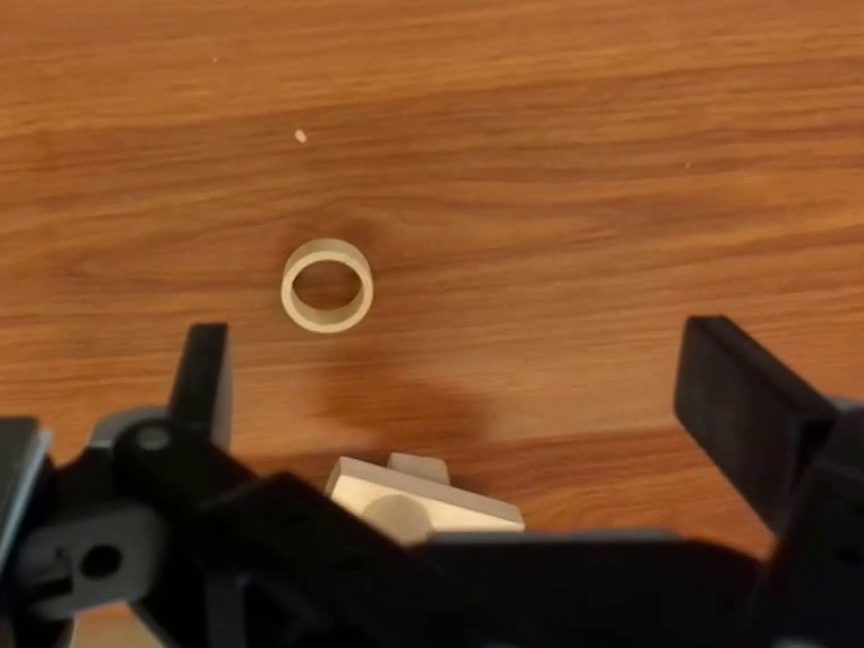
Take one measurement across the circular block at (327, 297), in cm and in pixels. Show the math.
Real size ≈ 4.4 cm
Opposite edges: (327, 238), (327, 334)
Size in pixels = 334 − 238 = 96 px
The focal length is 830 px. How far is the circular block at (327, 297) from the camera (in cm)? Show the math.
Distance = focal length × real size / size in pixels = 830 × 4.4 / 96 = 38.0 cm
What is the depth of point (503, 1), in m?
0.33
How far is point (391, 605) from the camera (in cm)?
7.5
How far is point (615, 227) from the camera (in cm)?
36.8
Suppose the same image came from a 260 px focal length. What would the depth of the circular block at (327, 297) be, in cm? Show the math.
Distance = focal length × real size / size in pixels = 260 × 4.4 / 96 = 11.9 cm
